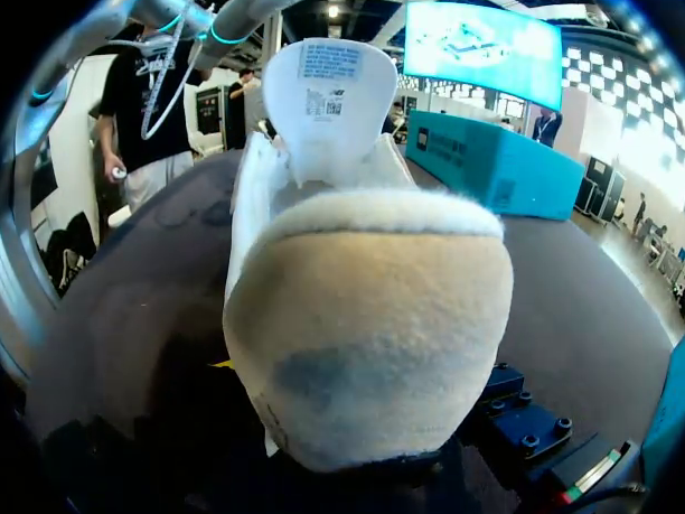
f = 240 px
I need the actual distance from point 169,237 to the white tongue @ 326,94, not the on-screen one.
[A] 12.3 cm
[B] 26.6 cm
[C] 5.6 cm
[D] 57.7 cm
B

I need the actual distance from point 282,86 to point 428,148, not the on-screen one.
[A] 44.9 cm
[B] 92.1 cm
A

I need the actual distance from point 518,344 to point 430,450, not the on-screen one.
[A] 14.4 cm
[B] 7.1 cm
A

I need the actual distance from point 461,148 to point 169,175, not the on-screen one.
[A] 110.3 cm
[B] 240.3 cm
A

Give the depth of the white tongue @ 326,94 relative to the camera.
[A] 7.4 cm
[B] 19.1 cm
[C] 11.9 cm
C

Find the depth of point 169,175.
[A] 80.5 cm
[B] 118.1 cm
A

